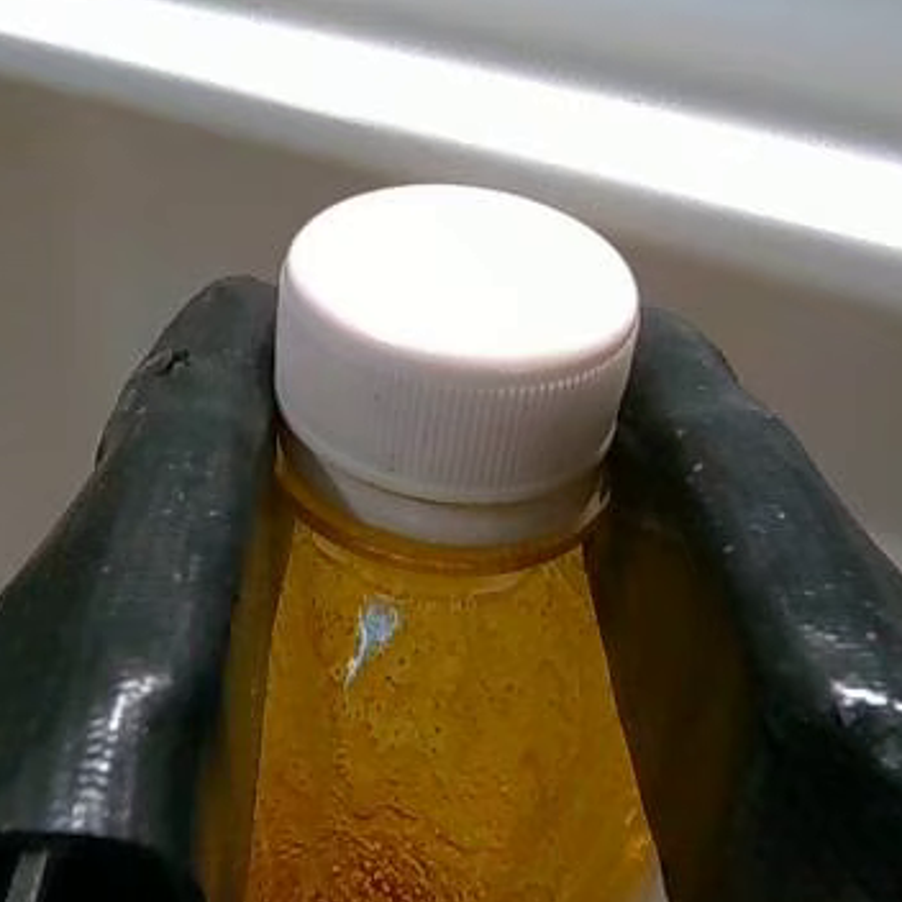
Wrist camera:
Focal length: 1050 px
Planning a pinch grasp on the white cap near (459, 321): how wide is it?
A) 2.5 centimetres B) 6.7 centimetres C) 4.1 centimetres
A)
